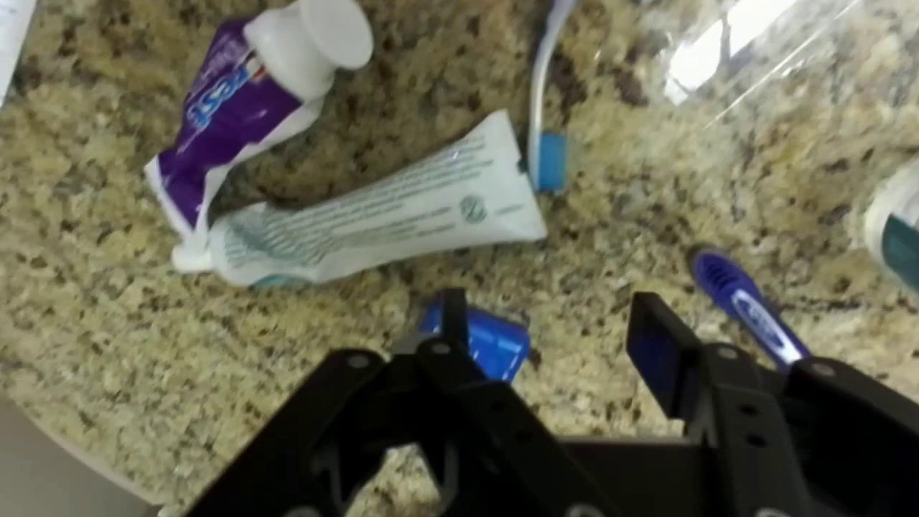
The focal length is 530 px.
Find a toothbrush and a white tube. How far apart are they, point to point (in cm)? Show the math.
Toothbrush: at (729, 286), depth ≈ 21.6 cm
White tube: at (457, 202), depth ≈ 20.9 cm
Difference in the image plane ≈ 11.6 cm
Depth difference = 21.6 - 20.9 = 0.7 cm
Total distance = √(difference in the image plane² + depth difference²) = √(11.6² + 0.7²) = 11.6 cm
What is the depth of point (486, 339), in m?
0.238
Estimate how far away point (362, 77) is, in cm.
21.1
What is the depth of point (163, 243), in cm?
26.7
